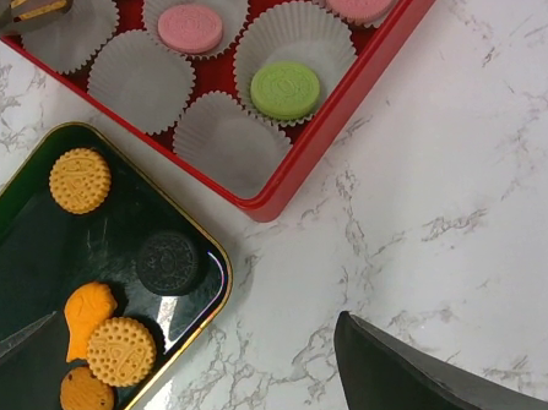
To grasp the orange cookie at 91,305, the jaws have to slide left.
Only counting the approach direction, the tray at 28,253 is forward of the fingertip plane by 163 millimetres.
The gap from the gripper tips to the pink cookie at 189,27 is around 253 millimetres.
The approach depth from the fingertips to the orange cookie at 91,305 is about 110 millimetres.
